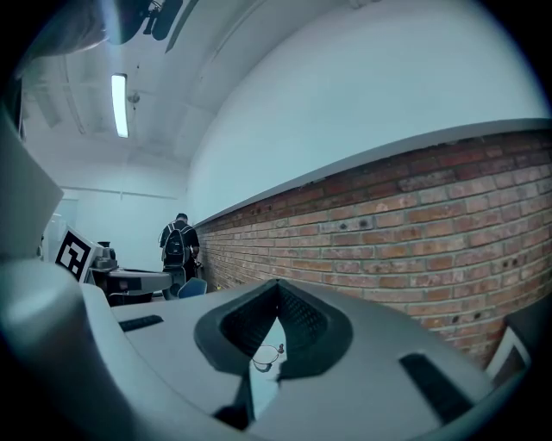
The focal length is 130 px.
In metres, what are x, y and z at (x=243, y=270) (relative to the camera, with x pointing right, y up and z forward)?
(-0.275, -0.431, 1.039)

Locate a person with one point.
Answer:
(178, 245)

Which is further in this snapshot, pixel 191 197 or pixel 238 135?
pixel 191 197

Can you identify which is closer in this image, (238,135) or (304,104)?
(304,104)

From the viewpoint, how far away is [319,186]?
0.60 metres

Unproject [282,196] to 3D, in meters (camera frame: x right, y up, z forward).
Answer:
(0.037, 0.134, 0.770)

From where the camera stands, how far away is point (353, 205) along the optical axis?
1.610 feet

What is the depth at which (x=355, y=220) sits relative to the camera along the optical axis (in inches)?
18.98

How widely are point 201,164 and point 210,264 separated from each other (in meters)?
1.55

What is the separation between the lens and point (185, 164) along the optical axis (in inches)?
104.70

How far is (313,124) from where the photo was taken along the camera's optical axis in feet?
1.55

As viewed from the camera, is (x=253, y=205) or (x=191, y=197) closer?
(x=253, y=205)

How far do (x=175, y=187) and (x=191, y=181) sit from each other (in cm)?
64.3

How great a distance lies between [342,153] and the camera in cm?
39.4

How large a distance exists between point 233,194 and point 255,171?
0.28 m

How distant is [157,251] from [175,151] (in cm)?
218.4

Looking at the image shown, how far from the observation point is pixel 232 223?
3.954 ft

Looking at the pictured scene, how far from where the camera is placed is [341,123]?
38.8 centimetres

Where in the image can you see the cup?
(266, 357)
